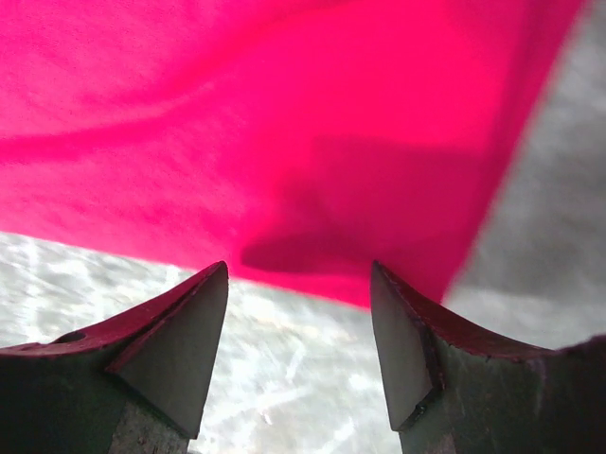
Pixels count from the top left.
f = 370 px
Query: I'd like the distance from the camera to the point at (x=403, y=53).
[A] 9 inches [B] 4 inches [C] 2 inches
Result: [B]
Query: From the camera's point of view, is the point at (x=210, y=44) or the point at (x=93, y=404) farther away?
[A] the point at (x=210, y=44) [B] the point at (x=93, y=404)
Result: [A]
Query: The point at (x=38, y=234) nearer to the lens than the point at (x=261, y=72)?
[A] Yes [B] No
Result: [B]
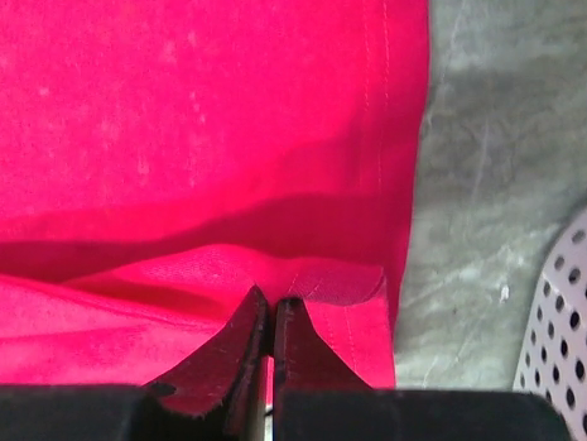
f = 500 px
Query: I'd like the distance from the camera to the point at (x=326, y=57).
[A] 38 inches [B] 21 inches [C] 11 inches [D] 6 inches
Result: [D]
Query: From the camera's point of view, is the point at (x=398, y=393) or the point at (x=331, y=311) farther away?
[A] the point at (x=331, y=311) [B] the point at (x=398, y=393)
Result: [A]
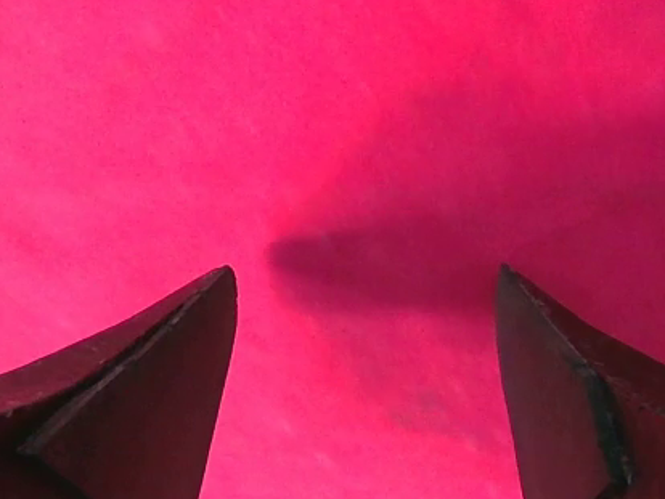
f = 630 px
Query: I'd like the distance from the camera to the point at (x=304, y=342).
[A] 14 inches [B] 30 inches [C] 7 inches [D] 3 inches
Result: [C]
Query: From the camera's point of view, is the point at (x=146, y=2) or the point at (x=365, y=406) farther away?
[A] the point at (x=365, y=406) [B] the point at (x=146, y=2)
Result: [A]
